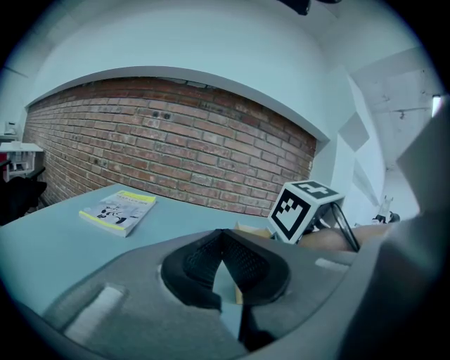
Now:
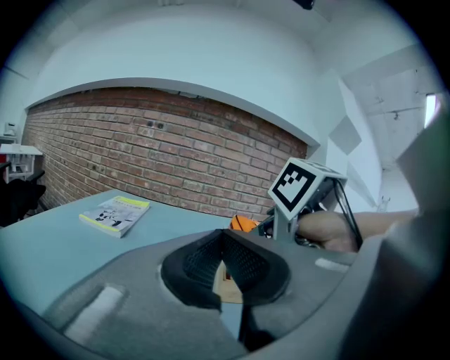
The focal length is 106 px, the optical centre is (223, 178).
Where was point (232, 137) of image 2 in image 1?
[242, 129]
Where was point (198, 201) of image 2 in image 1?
[207, 196]
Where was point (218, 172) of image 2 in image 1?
[228, 165]
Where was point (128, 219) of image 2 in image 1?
[133, 216]
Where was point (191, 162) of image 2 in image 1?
[200, 155]
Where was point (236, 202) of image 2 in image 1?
[246, 196]
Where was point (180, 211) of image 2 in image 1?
[188, 207]
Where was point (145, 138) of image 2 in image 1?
[151, 129]
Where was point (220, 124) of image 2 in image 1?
[230, 115]
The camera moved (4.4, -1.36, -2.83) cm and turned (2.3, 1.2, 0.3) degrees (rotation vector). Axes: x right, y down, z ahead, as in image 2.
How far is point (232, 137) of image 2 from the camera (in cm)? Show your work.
Same point in image 1: (242, 129)
Lens distortion: small
Without the rotation = (242, 129) rotated by (-2.3, -1.2, -0.3) degrees = (239, 134)
Disparity in x = 239 - 232 = 7 px, too small to triangulate
Depth: about 62.3 cm
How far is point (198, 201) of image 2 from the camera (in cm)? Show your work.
Same point in image 1: (207, 196)
Lens distortion: small
Without the rotation = (207, 196) rotated by (-2.3, -1.2, -0.3) degrees = (205, 201)
Disparity in x = 205 - 198 = 7 px, too small to triangulate
Depth: about 62.0 cm
